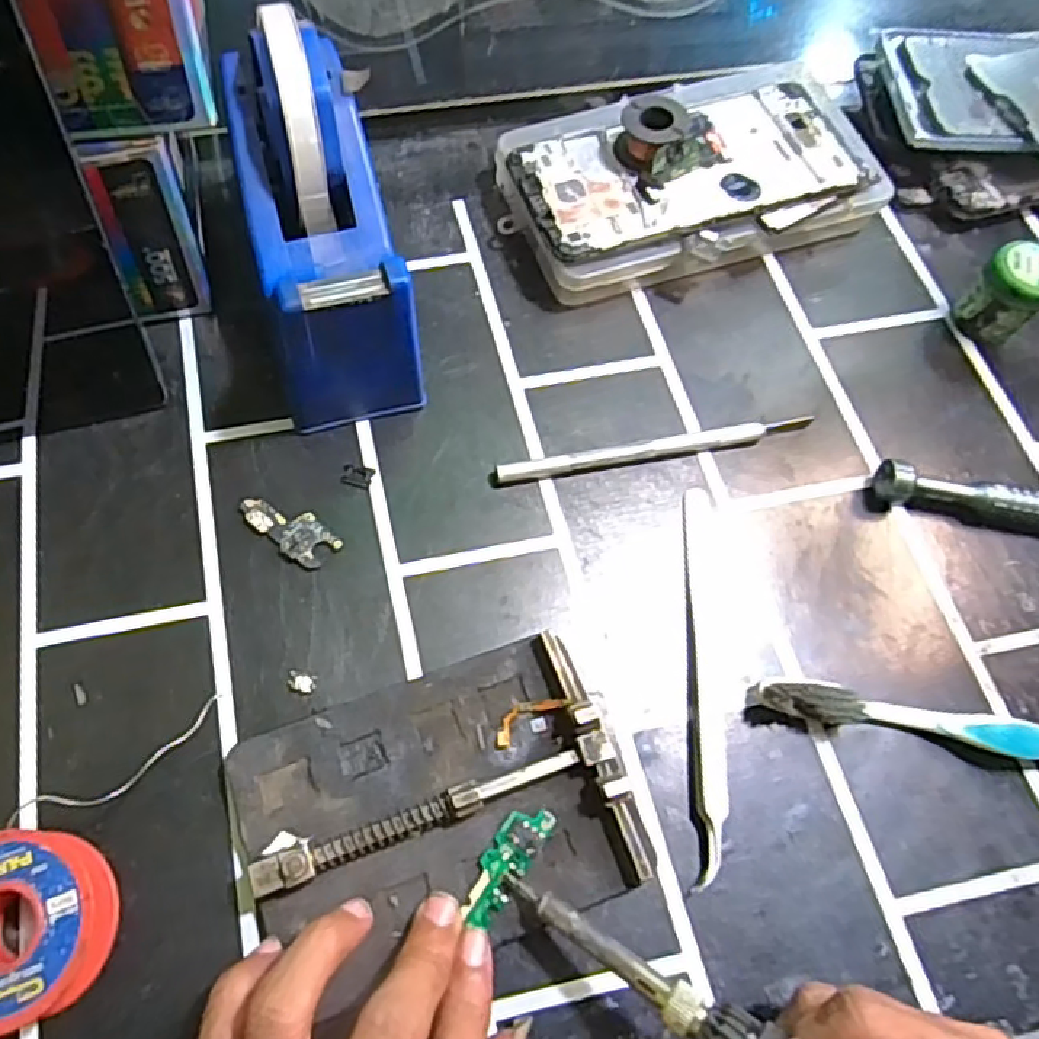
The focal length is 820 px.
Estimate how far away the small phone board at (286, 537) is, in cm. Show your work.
Opposite edges: (243, 498), (321, 565)
Actual size parallel to the image plane ≈ 4.1 cm
Size in the image = sqrt((321 - 243)^2 + (565 - 498)^2) = 103 px
Distance from the camera = focal length * actual size / size in the image = 820 * 4.1 / 103 = 32.6 cm
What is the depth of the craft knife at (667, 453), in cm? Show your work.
Opposite edges: (490, 478), (810, 423)
Actual size parallel to the image plane ≈ 13.8 cm
Size in the image = sqrt((810 - 490)^2 + (478 - 423)^2) = 325 px
Distance from the camera = focal length * actual size / size in the image = 820 * 13.8 / 325 = 34.8 cm
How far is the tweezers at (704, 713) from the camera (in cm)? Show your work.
Opposite edges: (701, 488), (714, 882)
Actual size parallel to the image plane ≈ 14.8 cm
Size in the image = sqrt((714 - 701)^2 + (882 - 488)^2) = 394 px
Distance from the camera = focal length * actual size / size in the image = 820 * 14.8 / 394 = 30.8 cm
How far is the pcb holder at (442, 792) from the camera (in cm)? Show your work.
Opposite edges: (243, 898), (617, 740)
Actual size parallel to the image plane ≈ 13.7 cm
Size in the image = sqrt((617 - 243)^2 + (898 - 740)^2) = 406 px
Distance from the camera = focal length * actual size / size in the image = 820 * 13.7 / 406 = 27.7 cm
